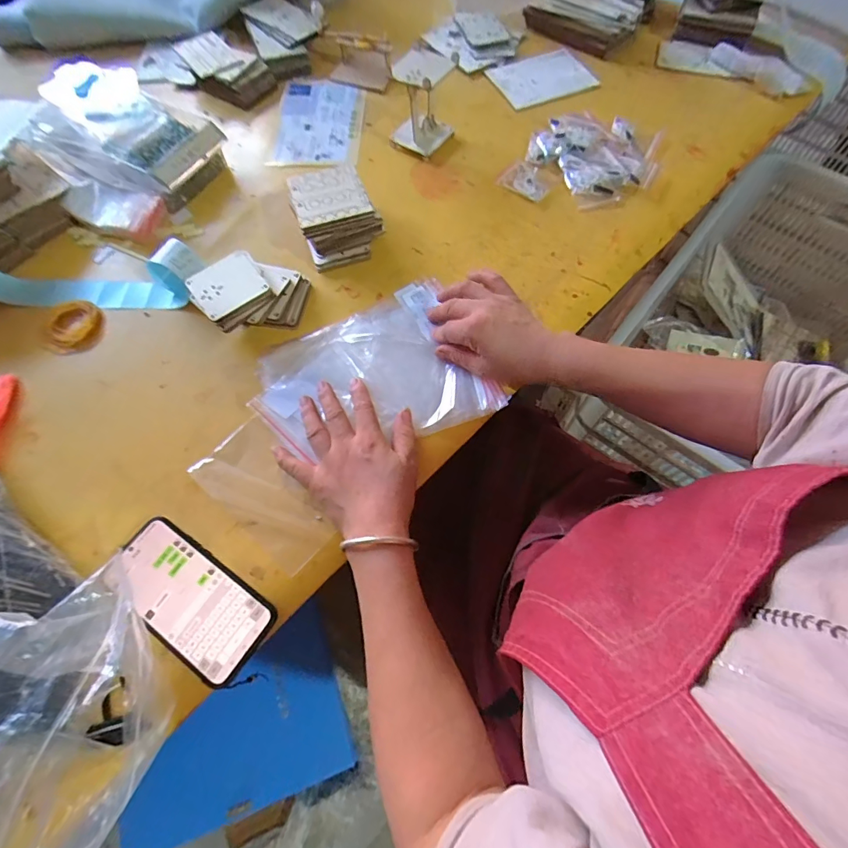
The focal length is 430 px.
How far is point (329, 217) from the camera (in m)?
0.533
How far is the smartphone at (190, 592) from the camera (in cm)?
39.7
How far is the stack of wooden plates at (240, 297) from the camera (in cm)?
51.3
